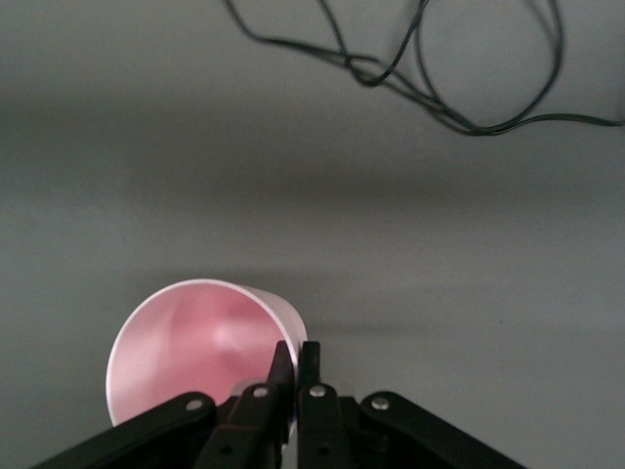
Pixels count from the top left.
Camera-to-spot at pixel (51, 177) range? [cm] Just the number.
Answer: 33.9
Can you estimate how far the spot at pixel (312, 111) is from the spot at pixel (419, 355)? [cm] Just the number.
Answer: 23.4
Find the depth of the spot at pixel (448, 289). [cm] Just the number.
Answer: 33.2
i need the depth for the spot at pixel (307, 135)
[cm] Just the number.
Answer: 33.2
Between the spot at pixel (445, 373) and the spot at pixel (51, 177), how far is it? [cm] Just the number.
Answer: 39.6
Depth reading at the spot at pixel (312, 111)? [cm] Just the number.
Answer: 33.1
